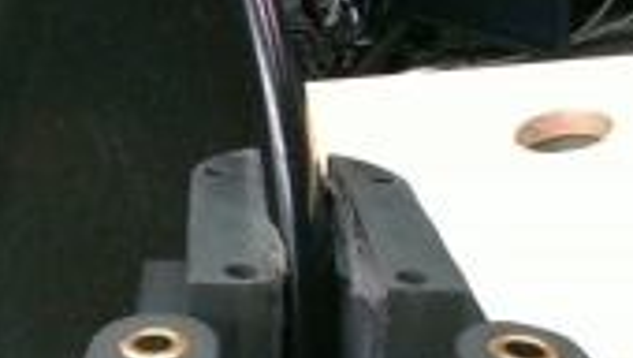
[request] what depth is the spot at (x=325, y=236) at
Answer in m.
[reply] The spot at (x=325, y=236) sits about 0.094 m away.
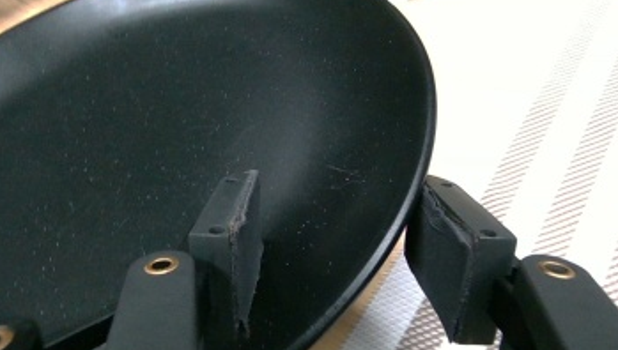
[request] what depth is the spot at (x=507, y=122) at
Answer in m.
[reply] The spot at (x=507, y=122) sits about 0.172 m away.
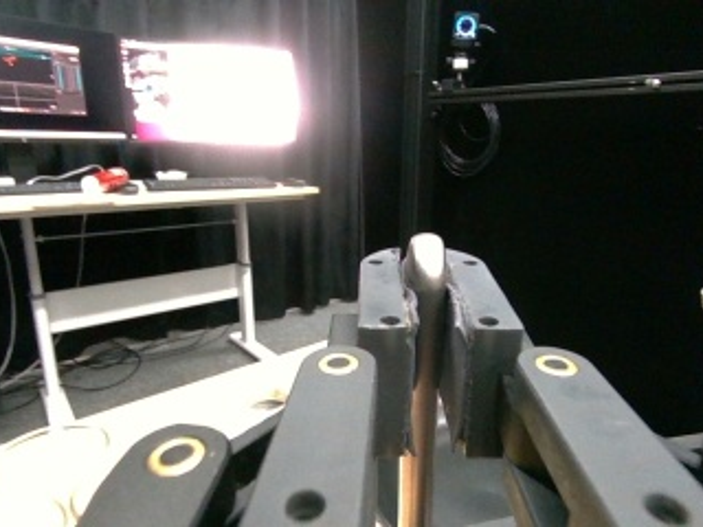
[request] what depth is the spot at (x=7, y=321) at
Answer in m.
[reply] The spot at (x=7, y=321) sits about 1.729 m away.
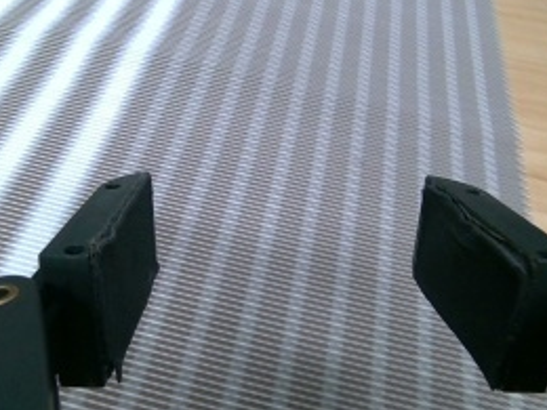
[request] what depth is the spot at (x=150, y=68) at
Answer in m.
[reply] The spot at (x=150, y=68) sits about 0.183 m away.
